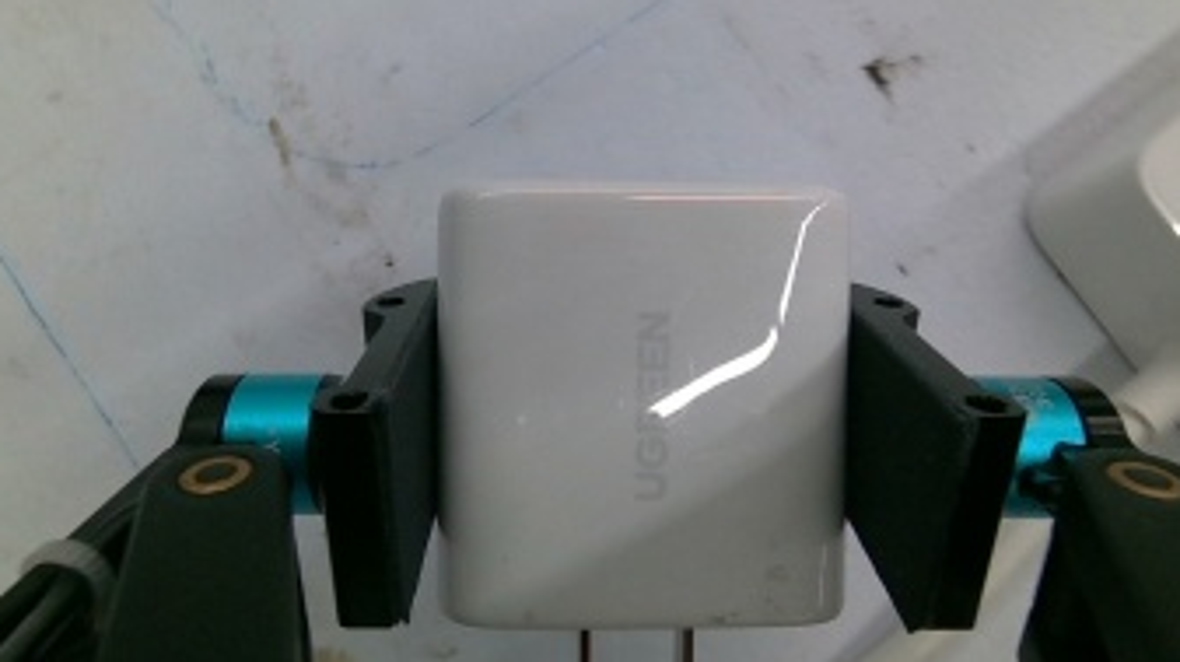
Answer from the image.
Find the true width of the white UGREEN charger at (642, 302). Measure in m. 0.05 m
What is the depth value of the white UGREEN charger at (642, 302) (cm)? 9 cm
